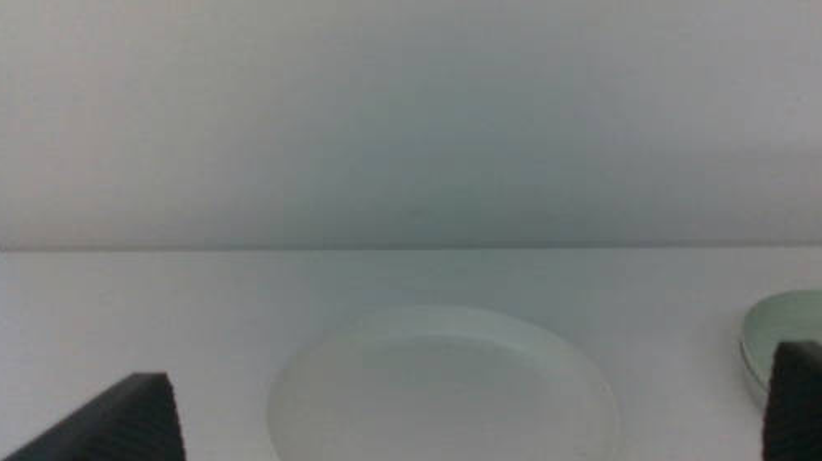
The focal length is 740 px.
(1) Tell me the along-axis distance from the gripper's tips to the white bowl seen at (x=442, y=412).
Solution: Approx. 24.5 cm.
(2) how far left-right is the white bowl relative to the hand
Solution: Left by 0.4 cm.
